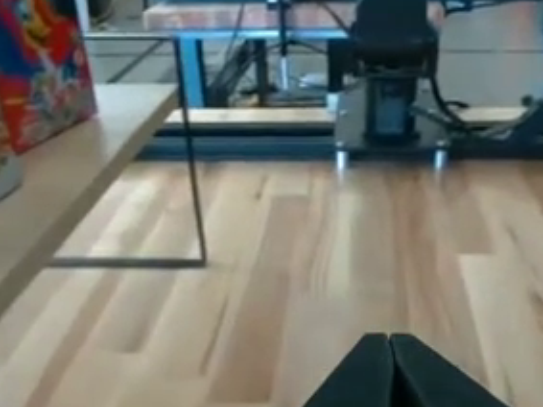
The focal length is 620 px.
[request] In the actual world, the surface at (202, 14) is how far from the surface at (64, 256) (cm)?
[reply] Estimated: 131.7 cm.
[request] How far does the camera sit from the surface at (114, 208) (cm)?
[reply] Close to 62.6 cm.
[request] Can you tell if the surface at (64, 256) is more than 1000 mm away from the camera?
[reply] no
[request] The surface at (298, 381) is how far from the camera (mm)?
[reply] Looks like 380 mm.
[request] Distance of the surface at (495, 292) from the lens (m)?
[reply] Its depth is about 0.448 m.
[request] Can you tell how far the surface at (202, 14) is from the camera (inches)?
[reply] I'd say 68.6 in.
